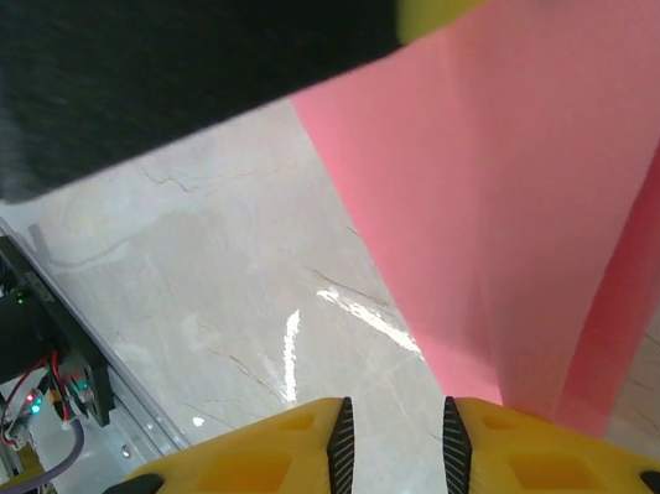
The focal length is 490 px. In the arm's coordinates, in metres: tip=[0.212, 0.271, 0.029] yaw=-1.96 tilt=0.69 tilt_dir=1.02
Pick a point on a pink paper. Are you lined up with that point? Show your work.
Pink paper: pixel (488, 152)
Going straight down, the gripper lands at: (461, 366)
Offset right in the image ≈ 0.005 m
Offset up in the image ≈ 0.049 m
Image right, in the arm's axes = (cos(yaw), sin(yaw)) = (cos(-1.96), sin(-1.96)) = (-0.379, -0.925)
Image up, in the arm's axes = (-sin(yaw), cos(yaw)) = (0.925, -0.379)
Move = offset right * image right + offset up * image up = 0.005 * (-0.379, -0.925) + 0.049 * (0.925, -0.379) = (0.043, -0.023) m
Goal = tip + move = (0.212, 0.271) + (0.043, -0.023) = (0.255, 0.248) m
Length of the move = sqrt(0.043^2 + (-0.023)^2) = 0.049 m
Lined up (within 0.02 m)? 0.049 >= 0.02, so no
